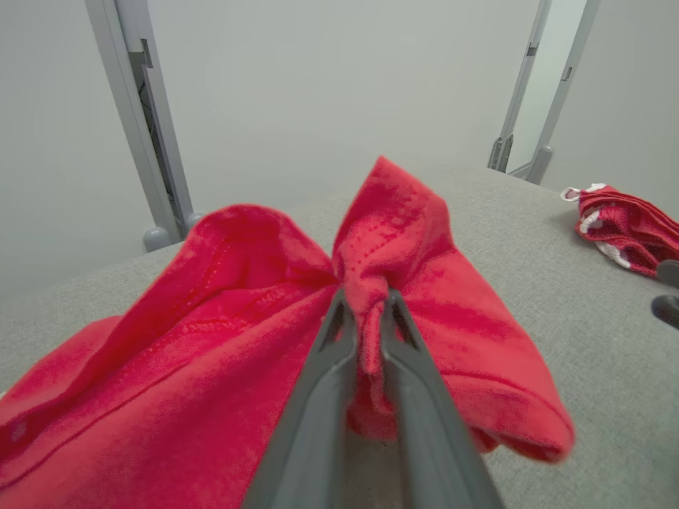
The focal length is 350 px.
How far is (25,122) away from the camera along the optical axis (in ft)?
1.459

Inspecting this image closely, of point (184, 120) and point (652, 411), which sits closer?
point (652, 411)

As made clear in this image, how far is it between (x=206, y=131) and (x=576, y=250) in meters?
0.561

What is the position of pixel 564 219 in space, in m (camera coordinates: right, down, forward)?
(0.307, -0.048, 0.451)

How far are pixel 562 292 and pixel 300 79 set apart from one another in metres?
0.550

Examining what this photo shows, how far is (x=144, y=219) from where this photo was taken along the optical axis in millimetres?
592

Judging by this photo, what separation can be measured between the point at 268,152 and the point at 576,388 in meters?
0.607

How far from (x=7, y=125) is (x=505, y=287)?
583mm

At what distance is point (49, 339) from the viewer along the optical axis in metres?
0.232

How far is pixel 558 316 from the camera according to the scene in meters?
0.284

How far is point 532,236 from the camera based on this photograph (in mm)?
402

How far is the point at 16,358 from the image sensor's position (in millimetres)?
219

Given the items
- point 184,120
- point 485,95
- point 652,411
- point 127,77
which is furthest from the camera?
point 485,95

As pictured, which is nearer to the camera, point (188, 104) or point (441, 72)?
point (188, 104)

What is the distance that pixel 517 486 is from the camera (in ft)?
0.554

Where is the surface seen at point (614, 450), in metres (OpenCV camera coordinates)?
(0.169, 0.121, 0.189)

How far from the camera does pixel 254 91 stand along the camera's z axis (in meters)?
0.602
